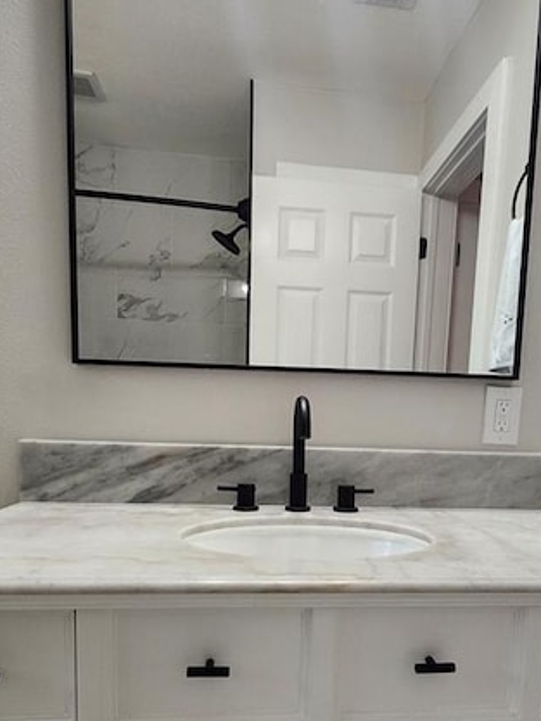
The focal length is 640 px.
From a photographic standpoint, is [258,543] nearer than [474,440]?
Yes

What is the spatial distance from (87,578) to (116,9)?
110 centimetres

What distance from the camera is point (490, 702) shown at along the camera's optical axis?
0.73 m

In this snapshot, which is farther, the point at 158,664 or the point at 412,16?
the point at 412,16

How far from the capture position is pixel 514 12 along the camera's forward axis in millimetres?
1399

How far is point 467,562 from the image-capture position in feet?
2.67

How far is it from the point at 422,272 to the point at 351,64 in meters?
0.42

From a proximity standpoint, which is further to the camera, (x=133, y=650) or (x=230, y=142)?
(x=230, y=142)

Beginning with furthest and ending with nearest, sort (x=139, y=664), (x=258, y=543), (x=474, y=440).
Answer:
(x=474, y=440) → (x=258, y=543) → (x=139, y=664)

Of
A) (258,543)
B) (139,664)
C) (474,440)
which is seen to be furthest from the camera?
(474,440)

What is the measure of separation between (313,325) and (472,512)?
0.51 m

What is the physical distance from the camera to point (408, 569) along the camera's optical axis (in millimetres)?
769

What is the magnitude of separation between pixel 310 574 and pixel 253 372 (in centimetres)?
64

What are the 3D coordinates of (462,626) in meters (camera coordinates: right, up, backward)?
(0.24, -0.34, -0.74)

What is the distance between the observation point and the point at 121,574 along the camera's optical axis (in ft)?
2.39

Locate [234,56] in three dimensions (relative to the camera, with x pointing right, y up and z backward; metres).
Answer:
(-0.06, 0.56, -1.39)

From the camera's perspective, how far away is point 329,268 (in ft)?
4.42

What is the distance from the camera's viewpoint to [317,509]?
1.25 metres

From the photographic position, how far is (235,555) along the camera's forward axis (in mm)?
841

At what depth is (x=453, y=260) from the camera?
4.46 feet

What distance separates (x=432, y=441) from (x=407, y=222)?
1.49 ft

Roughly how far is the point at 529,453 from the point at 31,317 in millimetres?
1057

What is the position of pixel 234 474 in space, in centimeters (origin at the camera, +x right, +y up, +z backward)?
(-7, -24, -128)
